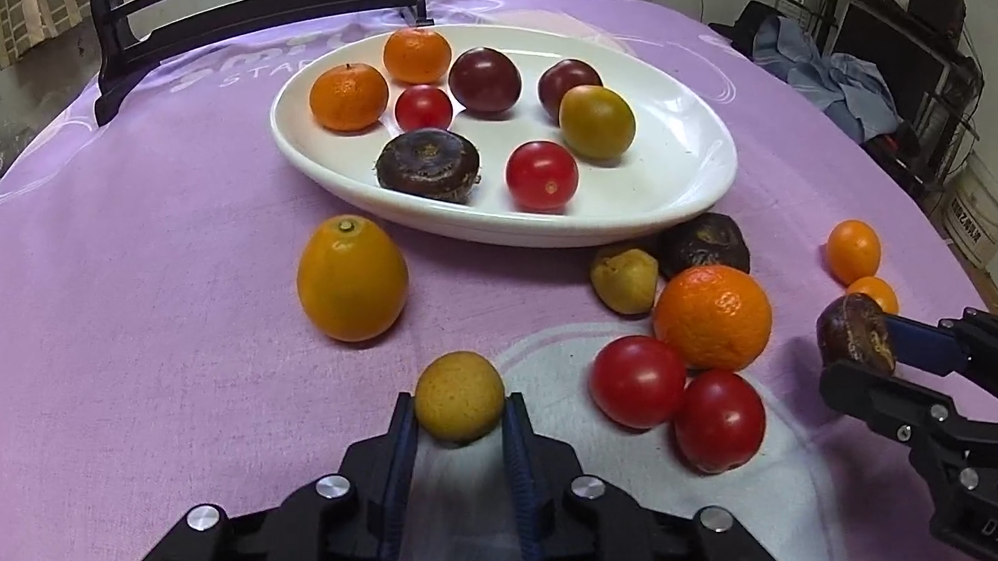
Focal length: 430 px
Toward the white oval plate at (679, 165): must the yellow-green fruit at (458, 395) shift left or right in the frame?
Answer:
right
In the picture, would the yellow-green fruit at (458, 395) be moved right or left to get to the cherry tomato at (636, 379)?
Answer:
right
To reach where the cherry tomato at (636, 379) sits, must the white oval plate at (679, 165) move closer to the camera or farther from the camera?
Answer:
closer
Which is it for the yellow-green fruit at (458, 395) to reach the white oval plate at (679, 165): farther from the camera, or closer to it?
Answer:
farther
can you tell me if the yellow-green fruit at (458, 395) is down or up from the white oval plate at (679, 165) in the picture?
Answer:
down
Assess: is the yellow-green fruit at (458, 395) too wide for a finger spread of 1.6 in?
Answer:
nope
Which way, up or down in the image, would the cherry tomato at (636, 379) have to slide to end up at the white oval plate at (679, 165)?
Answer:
up
